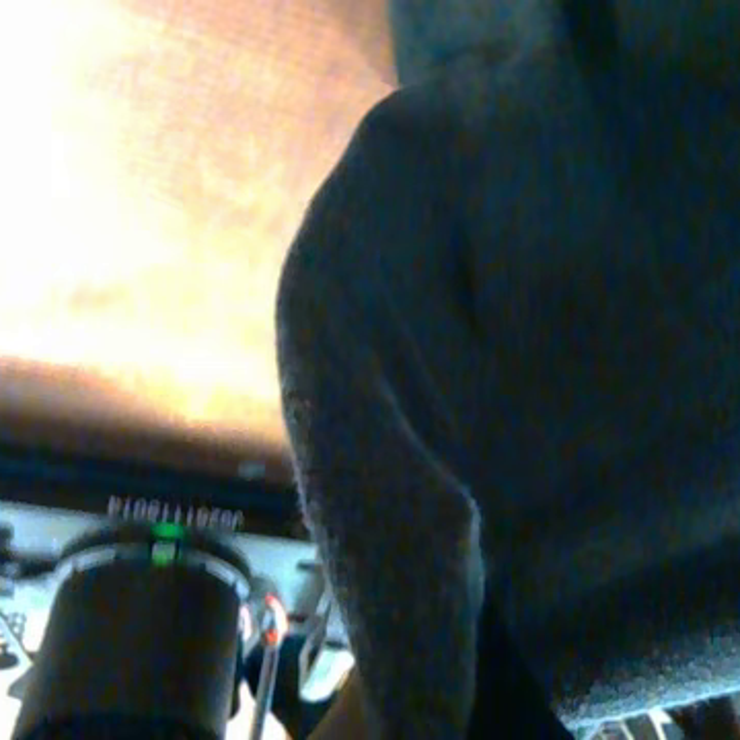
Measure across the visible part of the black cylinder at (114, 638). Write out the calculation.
Actual span: about 5.9 cm
Endpoints: (45, 630), (235, 652)
Span in pixels = sqrt((235 - 45)^2 + (652 - 630)^2) = 191 px
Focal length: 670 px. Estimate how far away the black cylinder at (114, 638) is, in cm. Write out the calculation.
Depth = focal length * actual span / span in pixels = 670 * 5.9 / 191 = 20.7 cm
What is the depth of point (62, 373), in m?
0.209
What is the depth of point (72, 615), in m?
0.199
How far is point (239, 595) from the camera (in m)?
0.249
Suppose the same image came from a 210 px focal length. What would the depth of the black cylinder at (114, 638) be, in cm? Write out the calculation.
Depth = focal length * actual span / span in pixels = 210 * 5.9 / 191 = 6.5 cm
